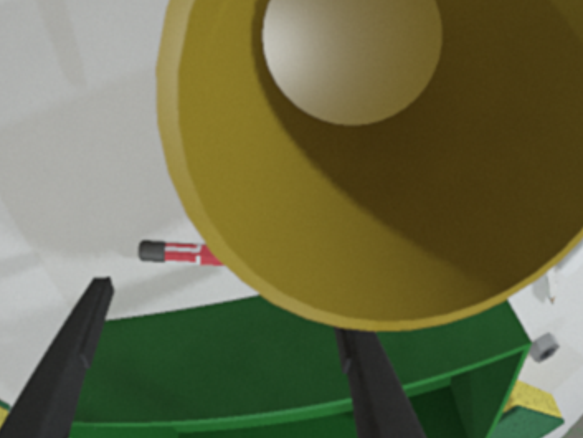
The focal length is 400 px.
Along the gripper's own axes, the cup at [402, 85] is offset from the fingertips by 0.060 m to the right, 0.059 m up and 0.029 m forward.
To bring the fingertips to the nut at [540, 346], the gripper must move 0.201 m to the right, 0.095 m down and 0.023 m forward.
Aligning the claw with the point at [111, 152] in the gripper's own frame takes 0.040 m to the left and 0.031 m up.
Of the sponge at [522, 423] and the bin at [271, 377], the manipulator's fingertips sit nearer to the bin.
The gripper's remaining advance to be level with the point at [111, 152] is 0.034 m.
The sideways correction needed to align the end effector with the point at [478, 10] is 0.072 m to the right.
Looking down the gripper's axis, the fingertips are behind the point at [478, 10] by 0.010 m.
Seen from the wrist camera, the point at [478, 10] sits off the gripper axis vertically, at 0.088 m up.
